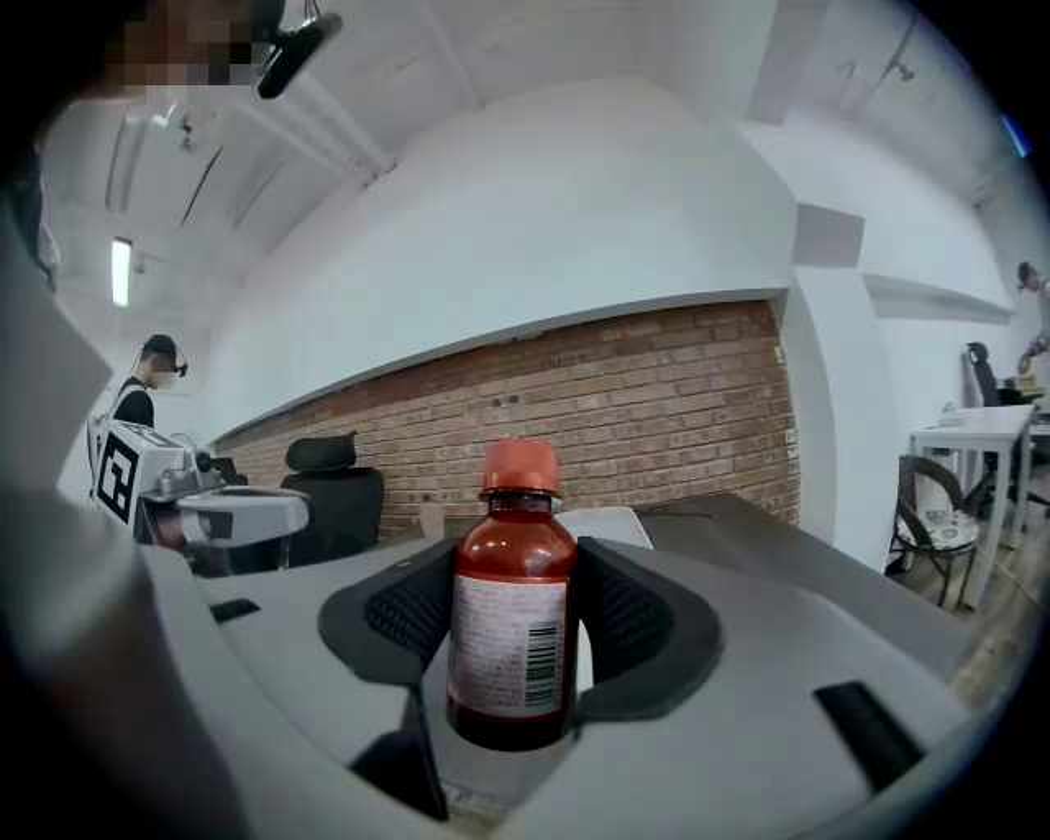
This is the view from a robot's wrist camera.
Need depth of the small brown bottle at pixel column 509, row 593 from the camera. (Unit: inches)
2.7 inches.
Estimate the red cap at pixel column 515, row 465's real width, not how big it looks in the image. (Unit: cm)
1.8 centimeters.
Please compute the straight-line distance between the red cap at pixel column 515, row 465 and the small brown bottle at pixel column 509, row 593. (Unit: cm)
4.3 centimeters.
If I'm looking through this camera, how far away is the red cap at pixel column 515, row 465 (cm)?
9.0 centimeters.
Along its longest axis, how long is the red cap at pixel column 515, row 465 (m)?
0.028 meters.
